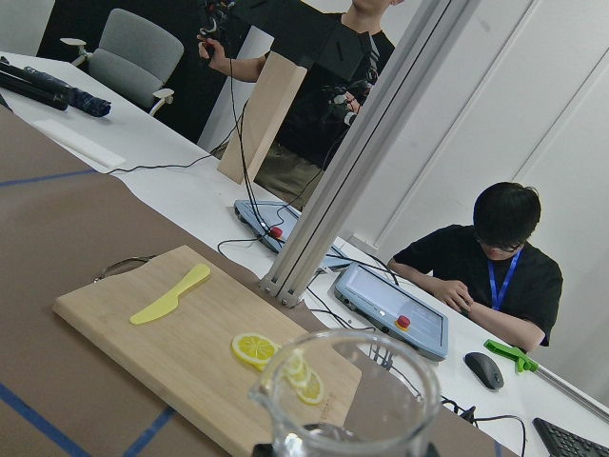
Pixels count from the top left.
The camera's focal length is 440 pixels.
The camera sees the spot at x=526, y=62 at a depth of 86 in.
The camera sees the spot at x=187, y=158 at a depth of 53 in.
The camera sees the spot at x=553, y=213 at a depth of 91 in.
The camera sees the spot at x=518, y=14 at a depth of 84 in.
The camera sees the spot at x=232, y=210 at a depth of 46 in.
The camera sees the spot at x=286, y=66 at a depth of 49 in.
